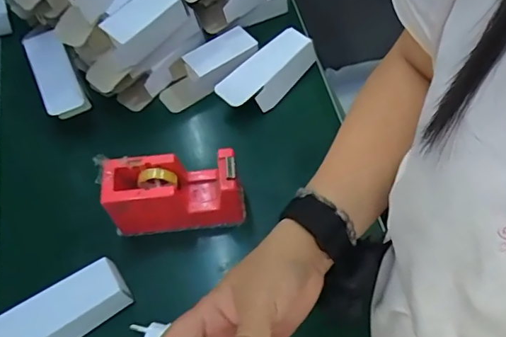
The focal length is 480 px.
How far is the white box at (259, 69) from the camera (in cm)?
59.9
